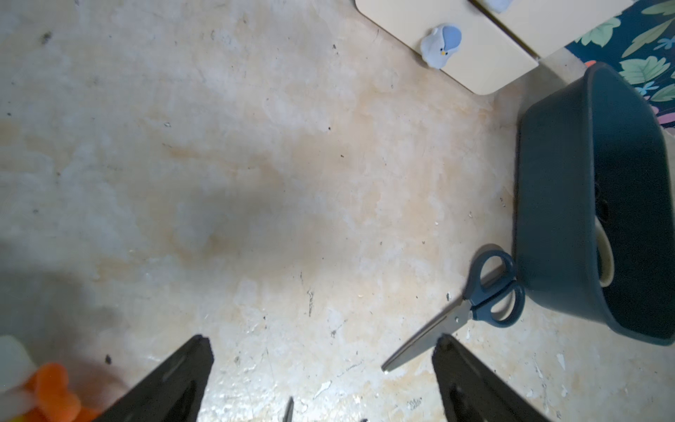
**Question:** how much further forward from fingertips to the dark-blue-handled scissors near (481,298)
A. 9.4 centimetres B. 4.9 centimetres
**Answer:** A

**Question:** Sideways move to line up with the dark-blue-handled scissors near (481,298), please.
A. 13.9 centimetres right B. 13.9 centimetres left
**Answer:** A

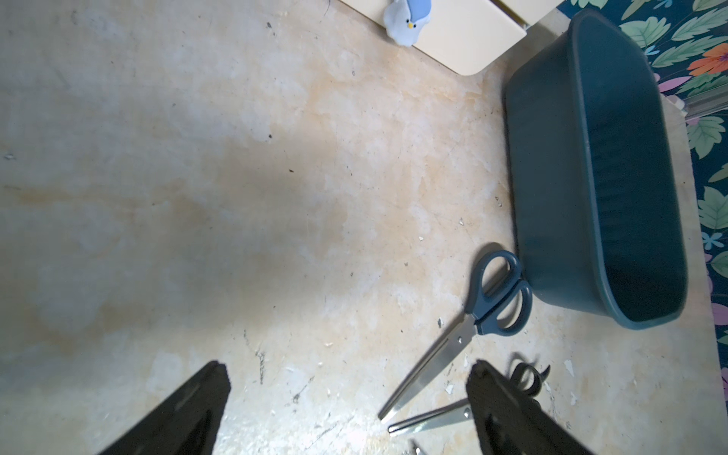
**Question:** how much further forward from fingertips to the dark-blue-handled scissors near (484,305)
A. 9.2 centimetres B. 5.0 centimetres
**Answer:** A

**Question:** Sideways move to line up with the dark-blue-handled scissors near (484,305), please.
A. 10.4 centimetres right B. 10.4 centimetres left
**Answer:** A

